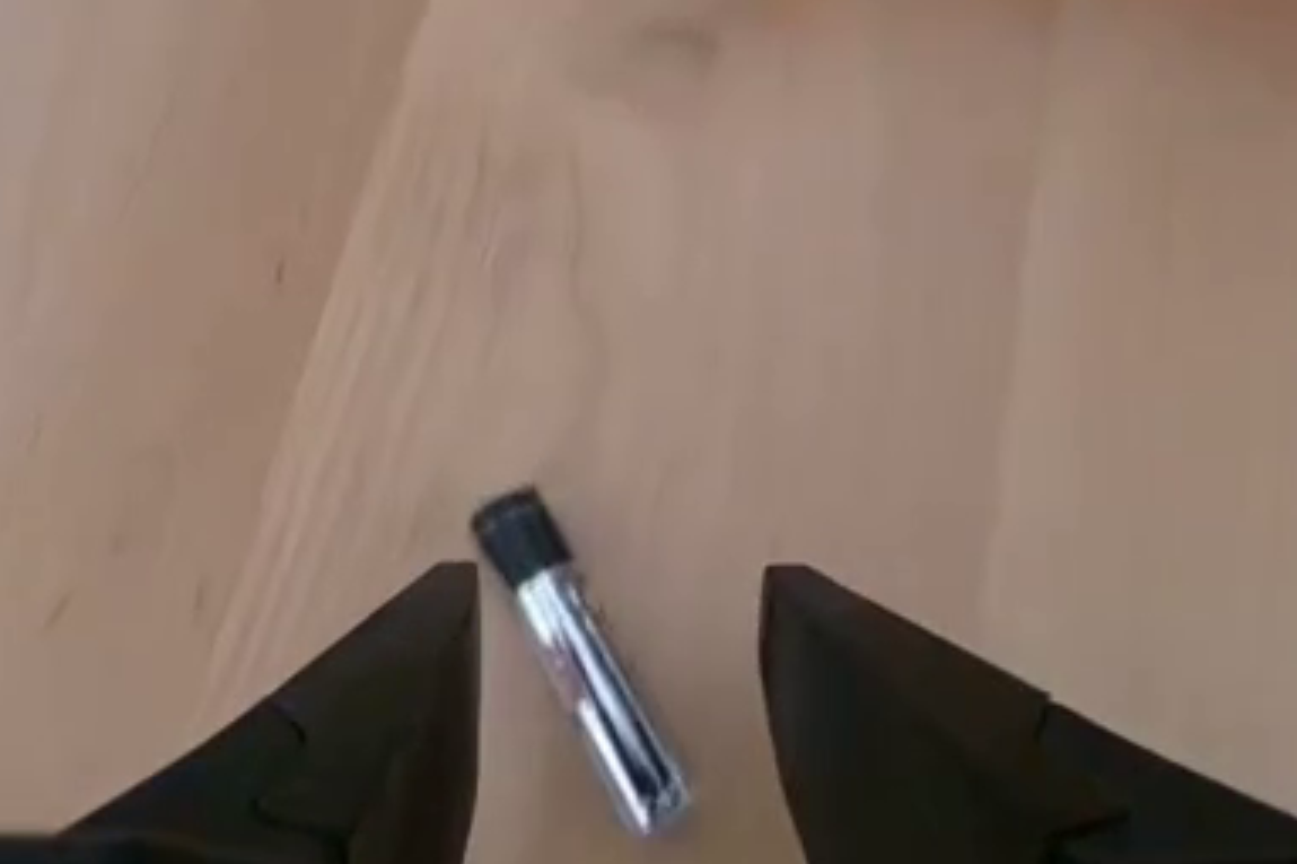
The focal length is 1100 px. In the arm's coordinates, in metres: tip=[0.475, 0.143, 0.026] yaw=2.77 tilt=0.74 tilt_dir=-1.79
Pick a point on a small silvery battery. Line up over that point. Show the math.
Small silvery battery: at (587, 662)
Where the gripper would land: (655, 658)
Error right in the picture: about -0.008 m
Error up in the picture: about -0.001 m
Picture right, in the arm's axes = (cos(yaw), sin(yaw)) = (cos(2.77), sin(2.77)) = (-0.932, 0.363)
Picture up, in the arm's axes = (-sin(yaw), cos(yaw)) = (-0.363, -0.932)
Move = error right * picture right + error up * picture up = -0.008 * (-0.932, 0.363) + (-0.001) * (-0.363, -0.932) = (0.008, -0.002) m
Target = tip + move = (0.475, 0.143) + (0.008, -0.002) = (0.483, 0.141) m
Distance to move = sqrt(0.008^2 + (-0.002)^2) = 0.008 m
Already lined up (within 0.02 m)? 0.008 < 0.02, so yes
